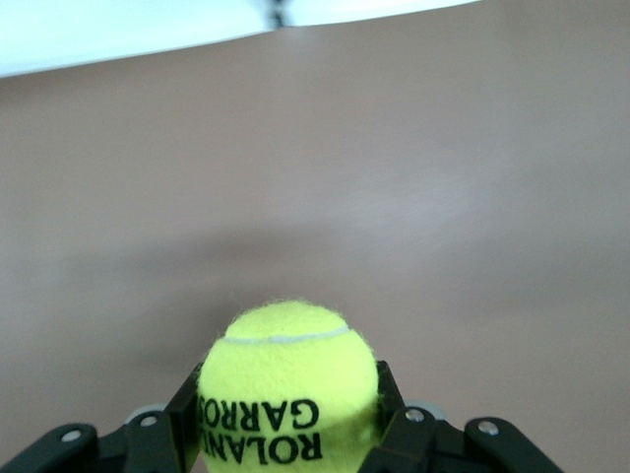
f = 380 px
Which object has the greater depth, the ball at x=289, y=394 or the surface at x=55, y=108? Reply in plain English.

Between the surface at x=55, y=108 and the ball at x=289, y=394, the one that lies farther from the camera is the surface at x=55, y=108.

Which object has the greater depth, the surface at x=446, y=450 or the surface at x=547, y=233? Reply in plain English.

Between the surface at x=547, y=233 and the surface at x=446, y=450, the one that lies farther from the camera is the surface at x=547, y=233.

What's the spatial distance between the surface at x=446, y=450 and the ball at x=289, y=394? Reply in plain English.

The surface at x=446, y=450 and the ball at x=289, y=394 sit about 4.7 centimeters from each other.

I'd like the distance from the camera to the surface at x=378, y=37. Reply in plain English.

Looking through the camera, the surface at x=378, y=37 is about 32.4 centimeters away.

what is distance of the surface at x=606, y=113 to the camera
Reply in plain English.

The depth of the surface at x=606, y=113 is 32.5 centimeters.

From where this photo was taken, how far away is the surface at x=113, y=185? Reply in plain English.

The z-distance from the camera to the surface at x=113, y=185 is 32.4 centimeters.

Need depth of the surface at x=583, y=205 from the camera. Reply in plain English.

From the lens, the surface at x=583, y=205 is about 32.8 centimeters away.

